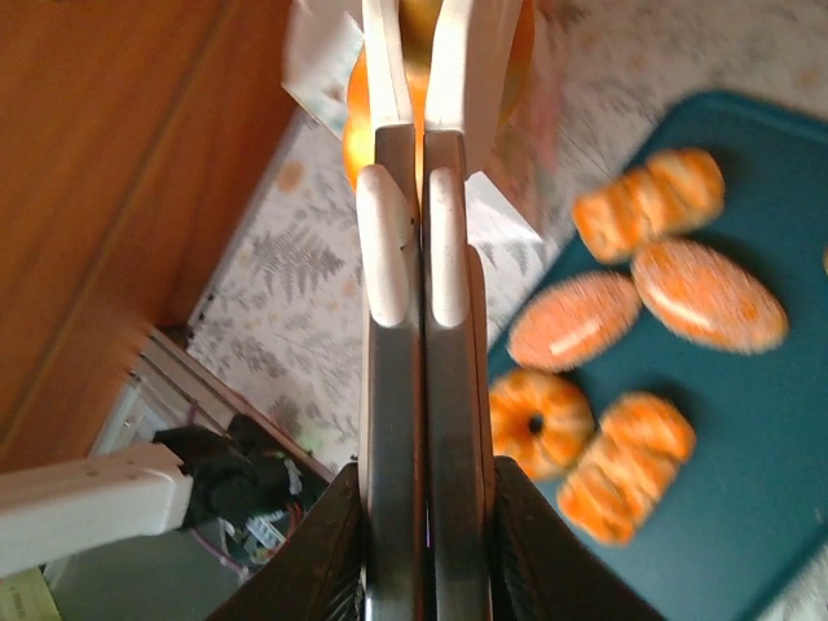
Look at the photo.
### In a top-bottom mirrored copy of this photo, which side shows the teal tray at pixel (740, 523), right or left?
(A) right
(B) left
A

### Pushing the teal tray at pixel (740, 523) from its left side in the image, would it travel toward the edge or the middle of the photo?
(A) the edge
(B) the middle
A

